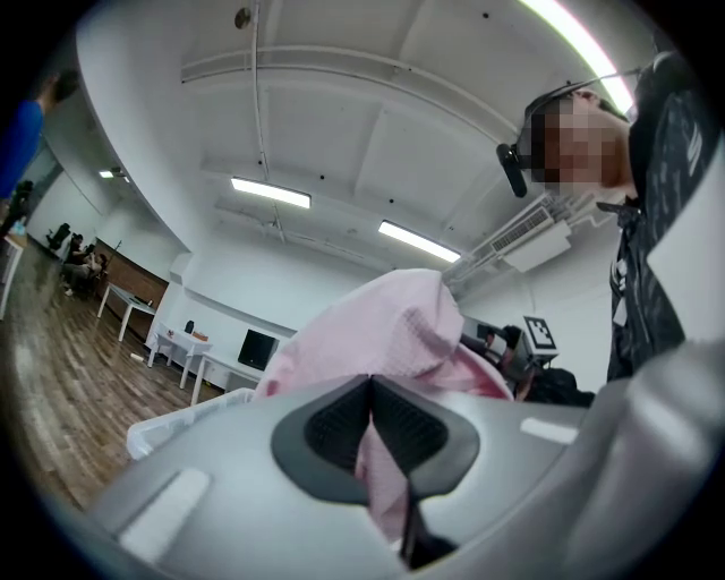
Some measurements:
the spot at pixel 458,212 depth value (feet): 6.8
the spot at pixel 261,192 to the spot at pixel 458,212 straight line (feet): 8.7
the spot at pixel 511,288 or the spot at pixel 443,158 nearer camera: spot at pixel 443,158
